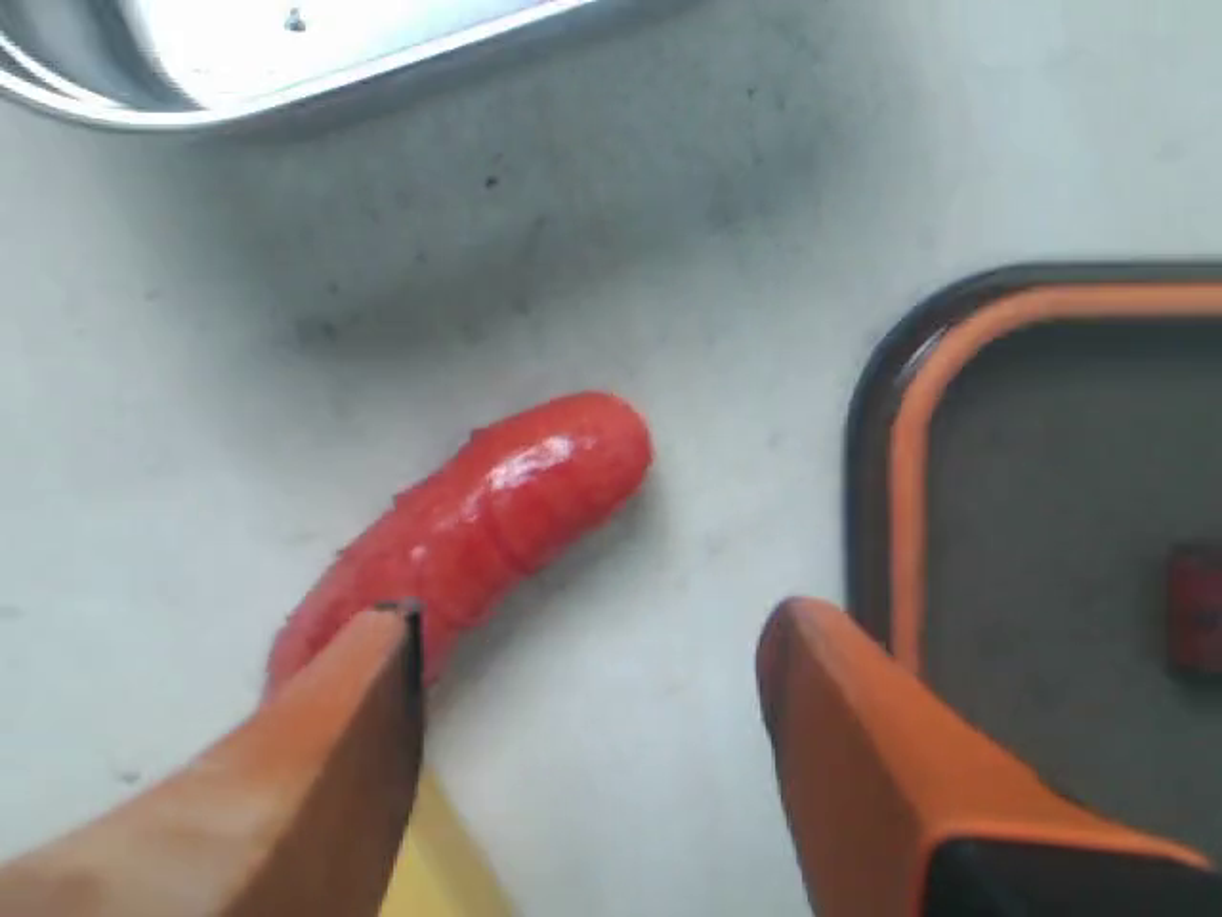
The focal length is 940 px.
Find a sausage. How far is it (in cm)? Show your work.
Location: (482, 522)
Edges: (400, 493), (498, 600)
Apparent size = √((498 − 400)² + (600 − 493)²) = 145 px
Physical size ≈ 2.6 cm
Depth = focal length × physical size ÷ apparent size = 940 × 2.6 ÷ 145 = 16.9 cm
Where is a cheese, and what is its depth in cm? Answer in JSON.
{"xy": [449, 866], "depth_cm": 17.4}
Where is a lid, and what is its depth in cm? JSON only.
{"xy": [1070, 518], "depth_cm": 20.5}
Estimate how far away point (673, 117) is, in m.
0.19
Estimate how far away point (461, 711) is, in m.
0.19
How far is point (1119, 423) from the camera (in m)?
0.20
